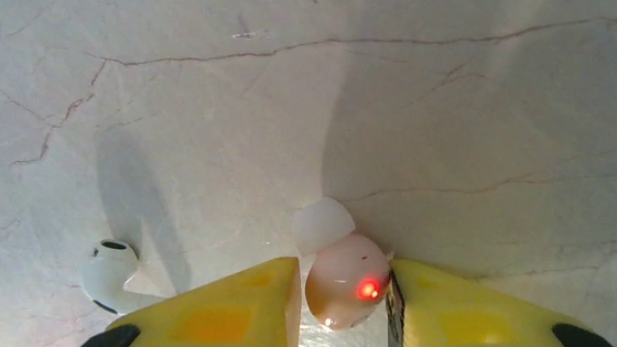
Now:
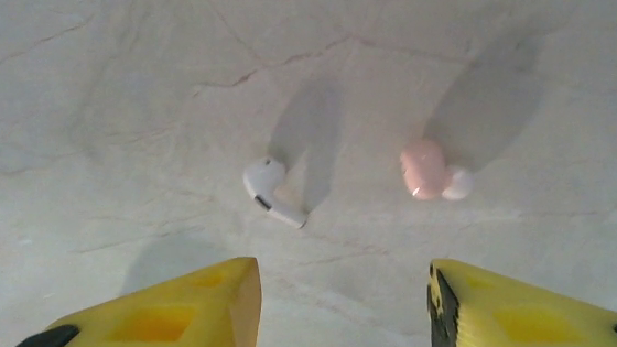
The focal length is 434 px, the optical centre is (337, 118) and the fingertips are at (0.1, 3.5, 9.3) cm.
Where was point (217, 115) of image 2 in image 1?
[48, 196]
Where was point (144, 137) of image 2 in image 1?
[11, 231]
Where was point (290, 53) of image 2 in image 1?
[65, 104]
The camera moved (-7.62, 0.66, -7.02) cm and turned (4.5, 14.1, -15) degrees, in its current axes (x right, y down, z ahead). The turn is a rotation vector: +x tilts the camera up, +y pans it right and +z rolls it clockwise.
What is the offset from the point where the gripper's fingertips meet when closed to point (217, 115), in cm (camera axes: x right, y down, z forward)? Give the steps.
Same point in image 1: (48, 196)
Lens distortion: small
With the camera's turn undone = (48, 196) rotated by (-4.5, -14.1, 15) degrees = (-165, 141)
Shift in x = -165 - 217 = -382 px
Pixels from centre = -165 - 337 = -502 px
Depth = (focal length * move right - pixels from centre * move ahead) / shift = (434 * (-7.62) - (-502) * (-7.02)) / (-382) = (-3307.08 - 3524.04) / (-382) = -6831.12 / (-382) = 17.9 cm
Right of the camera = (x - centre x) * depth / focal length = (217 - 337) * 17.9 / 434 = -4.9 cm
Down from the camera = (y - centre y) * depth / focal length = (115 - 118) * 17.9 / 434 = -0.1 cm
From the fingertips = (right, down, depth) - fingertips = (-4.9, -0.1, 17.9) - (0.1, 3.5, 9.3) = (-5.0, -3.6, 8.6) cm
Between the fingers? no
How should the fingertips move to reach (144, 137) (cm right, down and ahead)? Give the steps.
Same point in image 1: (11, 231)
Lens distortion: small
With the camera's turn undone = (11, 231) rotated by (-4.5, -14.1, 15) degrees = (-240, 173)
Shift in x = -240 - 144 = -384 px
Pixels from centre = -240 - 337 = -577 px
Depth = (focal length * move right - pixels from centre * move ahead) / shift = (434 * (-7.62) - (-577) * (-7.02)) / (-384) = (-3307.08 - 4050.54) / (-384) = -7357.62 / (-384) = 19.2 cm
Right of the camera = (x - centre x) * depth / focal length = (144 - 337) * 19.2 / 434 = -8.5 cm
Down from the camera = (y - centre y) * depth / focal length = (137 - 118) * 19.2 / 434 = 0.8 cm
From the fingertips = (right, down, depth) - fingertips = (-8.5, 0.8, 19.2) - (0.1, 3.5, 9.3) = (-8.6, -2.7, 9.9) cm
Between the fingers? no
